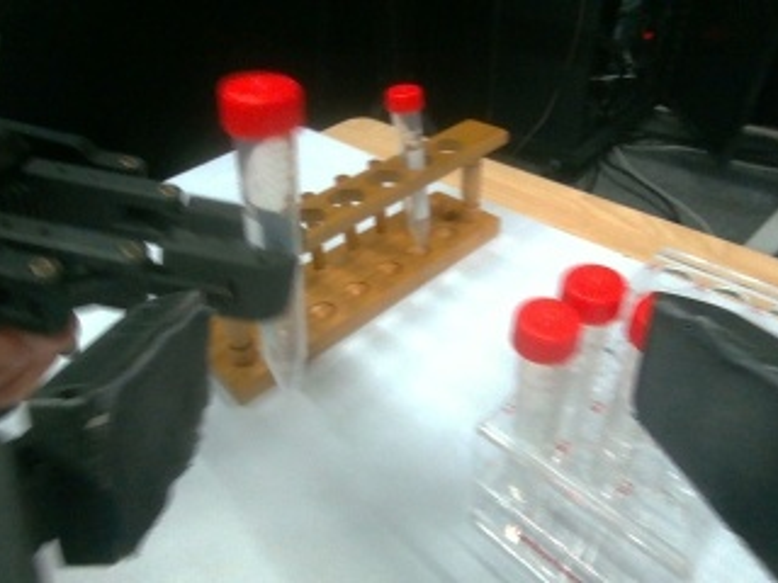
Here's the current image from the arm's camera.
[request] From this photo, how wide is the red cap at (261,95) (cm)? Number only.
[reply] 2
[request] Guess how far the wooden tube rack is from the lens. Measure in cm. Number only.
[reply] 38
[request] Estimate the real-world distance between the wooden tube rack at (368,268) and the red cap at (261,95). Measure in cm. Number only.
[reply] 24
